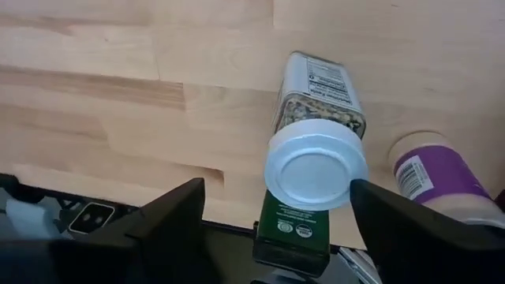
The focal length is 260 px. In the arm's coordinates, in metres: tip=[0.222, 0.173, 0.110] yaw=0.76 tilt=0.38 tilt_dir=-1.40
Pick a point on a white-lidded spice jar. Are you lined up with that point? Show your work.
White-lidded spice jar: pixel (316, 161)
Spot straight below the gripper: (281, 176)
Offset right in the image ≈ 0.014 m
Offset up in the image ≈ 0.009 m
Image right, in the arm's axes = (cos(yaw), sin(yaw)) = (cos(0.76), sin(0.76)) = (0.725, 0.689)
Image up, in the arm's axes = (-sin(yaw), cos(yaw)) = (-0.689, 0.725)
Move = offset right * image right + offset up * image up = 0.014 * (0.725, 0.689) + 0.009 * (-0.689, 0.725) = (0.004, 0.016) m
New position = tip + move = (0.222, 0.173) + (0.004, 0.016) = (0.226, 0.189) m
Distance to move = sqrt(0.004^2 + 0.016^2) = 0.016 m
Lined up (within 0.02 m)? 0.016 < 0.02, so yes
